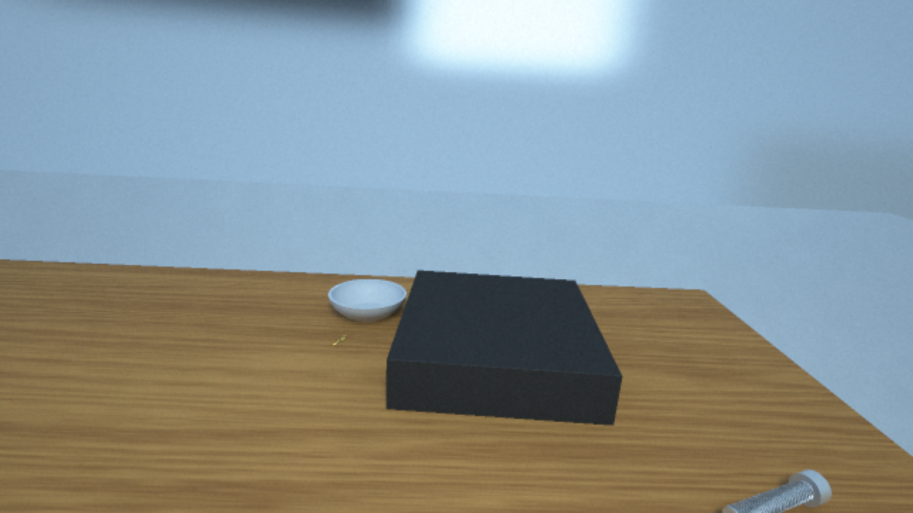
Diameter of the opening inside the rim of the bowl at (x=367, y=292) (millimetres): 94 mm
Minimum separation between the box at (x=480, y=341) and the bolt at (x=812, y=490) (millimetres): 119 mm
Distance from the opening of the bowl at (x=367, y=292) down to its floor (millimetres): 26 mm
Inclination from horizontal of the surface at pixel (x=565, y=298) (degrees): 0 degrees
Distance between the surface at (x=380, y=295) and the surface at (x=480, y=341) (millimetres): 240 mm
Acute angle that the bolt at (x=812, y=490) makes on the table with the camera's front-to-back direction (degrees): 66 degrees
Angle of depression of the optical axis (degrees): 19 degrees
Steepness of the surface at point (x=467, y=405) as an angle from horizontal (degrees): 90 degrees
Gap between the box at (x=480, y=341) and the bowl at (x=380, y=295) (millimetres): 10 mm
